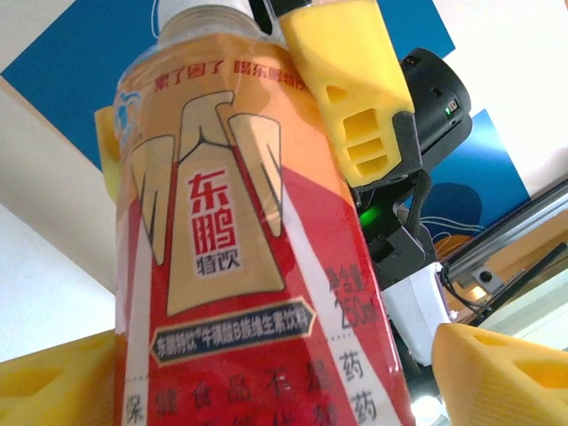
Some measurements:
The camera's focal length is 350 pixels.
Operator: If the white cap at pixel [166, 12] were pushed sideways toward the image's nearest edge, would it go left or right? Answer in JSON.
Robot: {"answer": "left"}
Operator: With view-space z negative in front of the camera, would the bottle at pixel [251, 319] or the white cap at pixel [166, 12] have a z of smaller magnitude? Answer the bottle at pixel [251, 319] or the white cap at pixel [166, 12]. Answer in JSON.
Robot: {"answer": "the bottle"}
